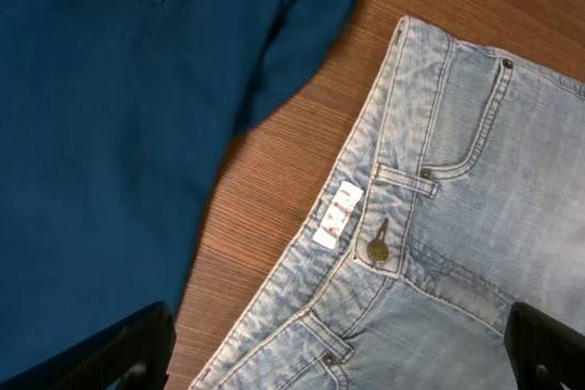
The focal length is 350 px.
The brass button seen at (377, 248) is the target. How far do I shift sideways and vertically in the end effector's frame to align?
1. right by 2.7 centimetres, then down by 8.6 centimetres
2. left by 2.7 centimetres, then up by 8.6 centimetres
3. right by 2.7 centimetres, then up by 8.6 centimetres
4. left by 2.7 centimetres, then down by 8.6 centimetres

1

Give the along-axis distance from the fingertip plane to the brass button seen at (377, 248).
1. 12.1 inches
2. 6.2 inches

2

